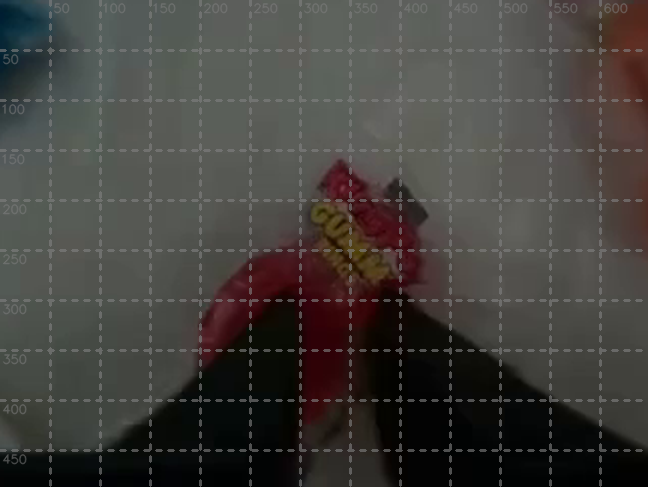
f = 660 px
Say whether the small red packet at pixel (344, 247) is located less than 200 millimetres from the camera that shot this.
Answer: yep
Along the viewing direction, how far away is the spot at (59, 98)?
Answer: 115 millimetres
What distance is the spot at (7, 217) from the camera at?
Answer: 114 millimetres
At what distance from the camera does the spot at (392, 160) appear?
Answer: 116 millimetres
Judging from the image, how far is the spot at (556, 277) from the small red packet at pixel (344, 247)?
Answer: 39 millimetres
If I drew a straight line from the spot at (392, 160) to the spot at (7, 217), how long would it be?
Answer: 70 millimetres
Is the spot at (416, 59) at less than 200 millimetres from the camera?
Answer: yep
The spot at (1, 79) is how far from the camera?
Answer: 107 millimetres
